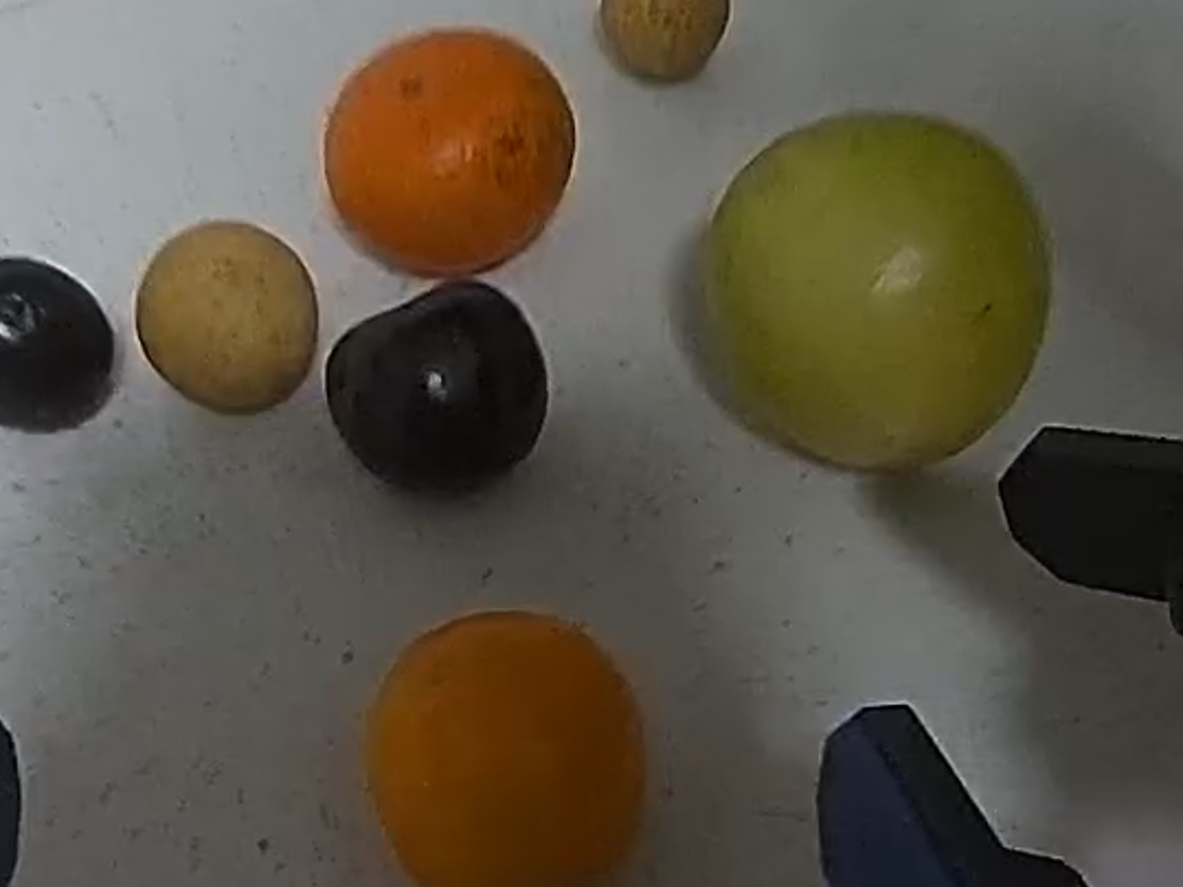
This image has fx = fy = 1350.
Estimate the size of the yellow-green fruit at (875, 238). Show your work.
Physical span ≈ 4.8 cm
Edge pixels: (875, 115), (875, 468)
Span in pixels = 468 - 115 = 353 px
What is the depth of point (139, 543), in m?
0.194
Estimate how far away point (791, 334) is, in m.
0.172
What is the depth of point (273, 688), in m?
0.175
